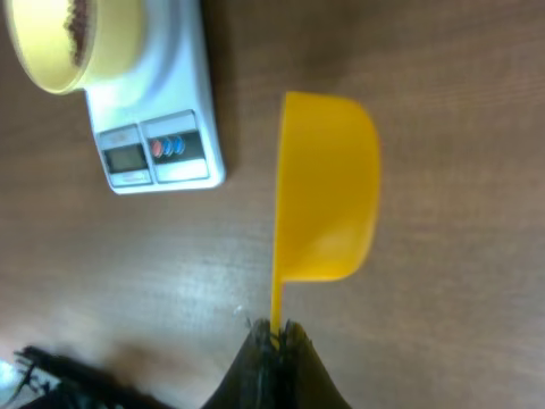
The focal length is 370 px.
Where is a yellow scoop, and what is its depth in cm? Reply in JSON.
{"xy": [327, 189], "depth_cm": 9.9}
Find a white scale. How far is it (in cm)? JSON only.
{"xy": [151, 107], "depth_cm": 30.7}
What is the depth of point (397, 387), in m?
0.255
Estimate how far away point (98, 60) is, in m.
0.253
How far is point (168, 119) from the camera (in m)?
0.301
